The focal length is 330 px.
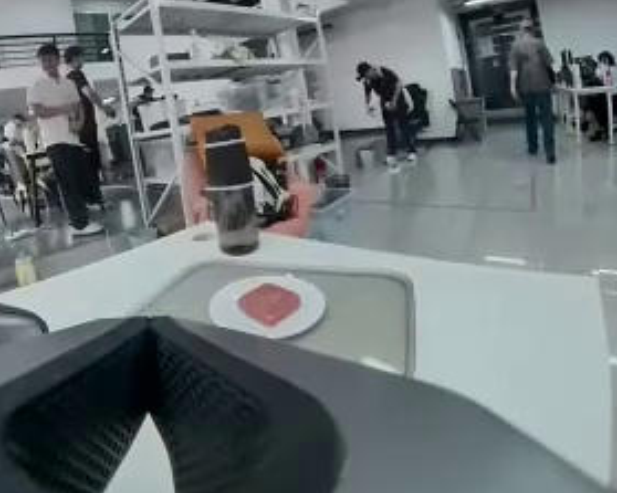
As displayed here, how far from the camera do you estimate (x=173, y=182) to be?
206.2 cm

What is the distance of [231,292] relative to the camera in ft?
1.698

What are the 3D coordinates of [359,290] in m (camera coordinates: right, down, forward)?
(0.073, 0.063, 0.526)

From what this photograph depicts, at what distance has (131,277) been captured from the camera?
583mm

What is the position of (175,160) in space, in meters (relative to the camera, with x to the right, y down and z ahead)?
(-0.788, -0.516, 1.899)

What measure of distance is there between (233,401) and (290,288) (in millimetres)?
442

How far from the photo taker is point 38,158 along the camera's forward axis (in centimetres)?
222.6

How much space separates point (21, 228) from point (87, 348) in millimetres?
3414

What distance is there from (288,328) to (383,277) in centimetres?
18.5

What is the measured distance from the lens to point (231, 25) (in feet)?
7.960

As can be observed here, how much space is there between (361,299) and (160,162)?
7.010 ft

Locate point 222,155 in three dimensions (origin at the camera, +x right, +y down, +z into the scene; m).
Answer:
(-0.150, -0.163, 0.589)

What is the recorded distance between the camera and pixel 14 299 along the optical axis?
0.460m

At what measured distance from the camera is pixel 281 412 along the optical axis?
0.080 meters

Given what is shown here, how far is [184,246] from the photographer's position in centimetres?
72.4

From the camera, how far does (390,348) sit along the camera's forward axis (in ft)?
1.337
